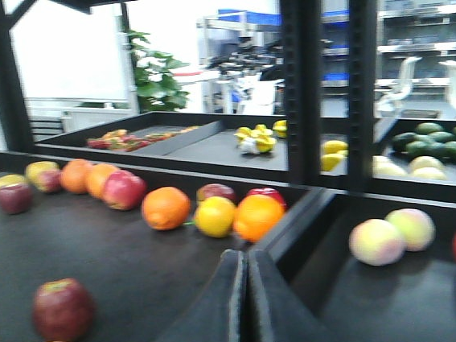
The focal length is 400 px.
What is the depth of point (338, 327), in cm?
53.3
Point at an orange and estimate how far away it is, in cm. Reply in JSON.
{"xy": [165, 205], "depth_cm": 81.5}
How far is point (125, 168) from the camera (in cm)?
109.0
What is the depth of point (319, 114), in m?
0.856
